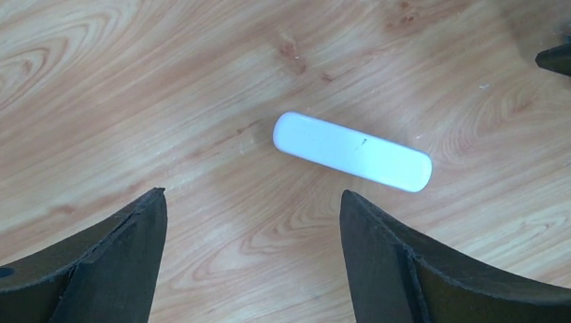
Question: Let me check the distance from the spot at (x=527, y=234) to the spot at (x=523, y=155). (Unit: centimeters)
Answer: 6.1 cm

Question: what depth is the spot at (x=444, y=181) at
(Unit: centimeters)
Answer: 31.7 cm

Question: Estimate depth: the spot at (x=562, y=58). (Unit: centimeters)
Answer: 26.2 cm

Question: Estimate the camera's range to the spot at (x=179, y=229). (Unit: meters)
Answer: 0.310 m

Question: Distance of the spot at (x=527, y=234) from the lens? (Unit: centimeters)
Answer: 32.3 cm

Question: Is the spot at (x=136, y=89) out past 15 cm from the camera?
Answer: Yes

